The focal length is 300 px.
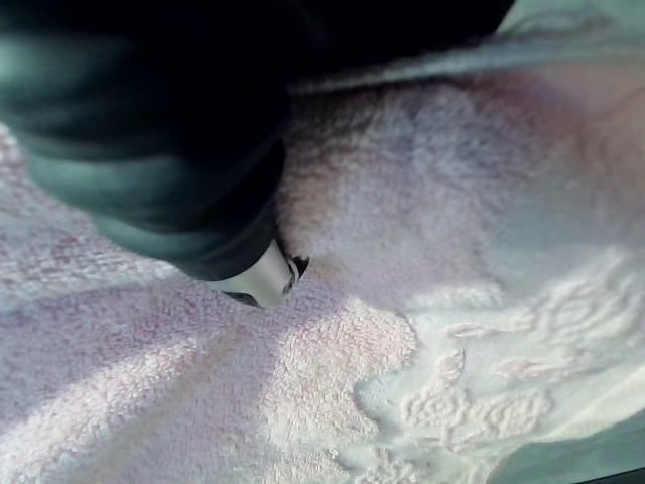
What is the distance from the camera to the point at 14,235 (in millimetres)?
95

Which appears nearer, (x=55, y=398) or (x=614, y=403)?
(x=55, y=398)

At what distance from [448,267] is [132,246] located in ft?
0.39

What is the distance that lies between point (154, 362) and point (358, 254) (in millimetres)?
83

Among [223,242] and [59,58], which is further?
[223,242]

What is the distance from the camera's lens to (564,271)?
142 millimetres

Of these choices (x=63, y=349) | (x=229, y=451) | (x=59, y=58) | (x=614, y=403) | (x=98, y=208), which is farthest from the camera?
(x=614, y=403)

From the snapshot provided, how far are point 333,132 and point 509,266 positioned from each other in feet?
0.33

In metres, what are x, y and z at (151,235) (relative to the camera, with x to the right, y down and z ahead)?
(-0.037, -0.004, 0.069)

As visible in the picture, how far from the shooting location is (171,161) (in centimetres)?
5.3

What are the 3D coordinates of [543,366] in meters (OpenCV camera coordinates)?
(0.124, 0.061, 0.163)

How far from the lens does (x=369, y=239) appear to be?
11.9cm

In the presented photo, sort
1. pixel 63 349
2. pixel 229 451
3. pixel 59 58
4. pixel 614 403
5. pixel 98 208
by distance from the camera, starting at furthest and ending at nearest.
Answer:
pixel 614 403
pixel 229 451
pixel 63 349
pixel 98 208
pixel 59 58

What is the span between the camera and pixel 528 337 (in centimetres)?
15.3

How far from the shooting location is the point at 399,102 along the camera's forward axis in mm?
100

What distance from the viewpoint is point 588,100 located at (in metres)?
0.11

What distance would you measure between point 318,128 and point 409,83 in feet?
0.11

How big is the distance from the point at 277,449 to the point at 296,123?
136 millimetres

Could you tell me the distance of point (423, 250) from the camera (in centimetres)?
12.5

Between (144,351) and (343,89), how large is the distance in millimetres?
107

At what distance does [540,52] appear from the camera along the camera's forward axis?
0.334 ft

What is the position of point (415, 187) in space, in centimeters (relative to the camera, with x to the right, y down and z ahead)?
(3.8, -2.5, 11.3)
